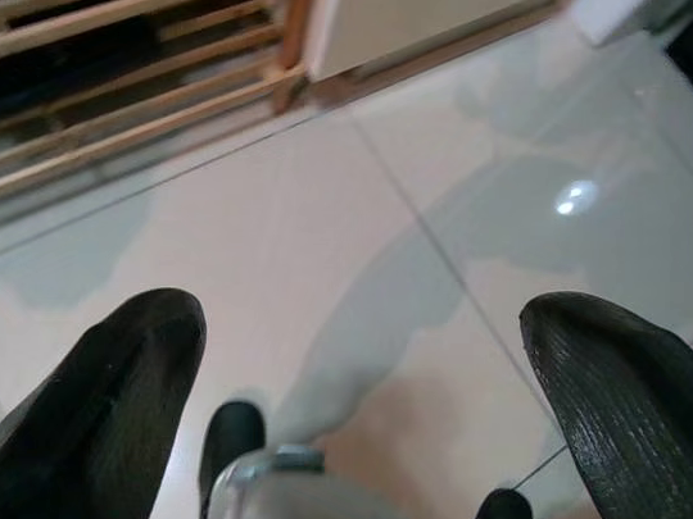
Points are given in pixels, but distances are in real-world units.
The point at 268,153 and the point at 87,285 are 278 mm apart.
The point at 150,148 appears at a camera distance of 649 mm.
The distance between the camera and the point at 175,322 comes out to 86 mm.
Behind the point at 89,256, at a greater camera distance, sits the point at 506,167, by 191 mm.
